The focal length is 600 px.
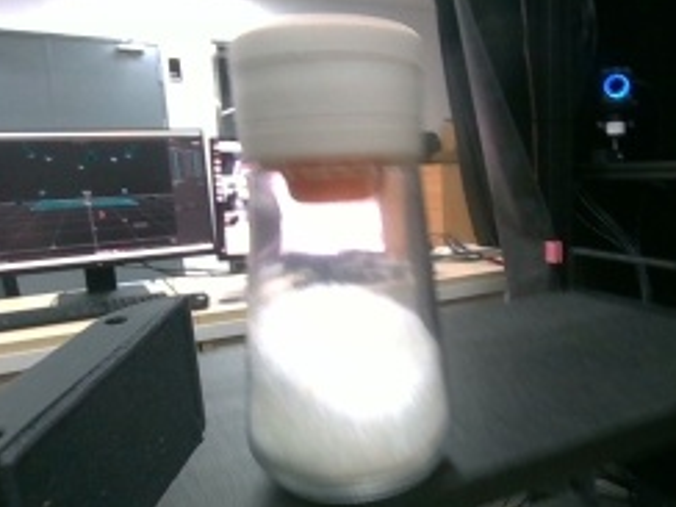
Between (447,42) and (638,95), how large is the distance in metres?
0.598

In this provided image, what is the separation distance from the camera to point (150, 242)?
173.9cm

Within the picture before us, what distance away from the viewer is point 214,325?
1493 mm

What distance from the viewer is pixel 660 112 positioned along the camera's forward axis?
4.131 feet

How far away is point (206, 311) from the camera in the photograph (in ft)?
4.928

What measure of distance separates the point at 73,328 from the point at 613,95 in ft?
4.308

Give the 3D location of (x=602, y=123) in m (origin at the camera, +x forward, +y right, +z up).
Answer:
(1.380, 0.633, 0.314)

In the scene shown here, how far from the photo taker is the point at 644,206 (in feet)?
4.608

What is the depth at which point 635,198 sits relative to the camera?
1430 mm

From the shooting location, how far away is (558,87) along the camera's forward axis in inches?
55.78

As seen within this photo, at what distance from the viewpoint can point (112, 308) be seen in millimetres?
1548

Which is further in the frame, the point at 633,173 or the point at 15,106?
the point at 15,106

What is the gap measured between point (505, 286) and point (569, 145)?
1.332 ft

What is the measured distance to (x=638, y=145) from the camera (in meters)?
1.331

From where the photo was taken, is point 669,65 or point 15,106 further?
point 15,106

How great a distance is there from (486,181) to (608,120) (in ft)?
1.613

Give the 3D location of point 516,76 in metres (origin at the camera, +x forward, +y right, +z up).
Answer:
(1.512, 0.459, 0.456)

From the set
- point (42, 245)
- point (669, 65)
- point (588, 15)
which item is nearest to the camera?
point (669, 65)

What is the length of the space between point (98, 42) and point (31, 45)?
0.865ft

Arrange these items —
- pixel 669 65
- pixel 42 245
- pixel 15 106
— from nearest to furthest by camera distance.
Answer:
pixel 669 65, pixel 42 245, pixel 15 106

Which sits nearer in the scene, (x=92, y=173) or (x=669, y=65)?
(x=669, y=65)

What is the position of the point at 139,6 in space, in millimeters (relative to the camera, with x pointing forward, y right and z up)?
(3106, -933, 1183)

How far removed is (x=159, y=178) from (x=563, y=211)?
1.084 m
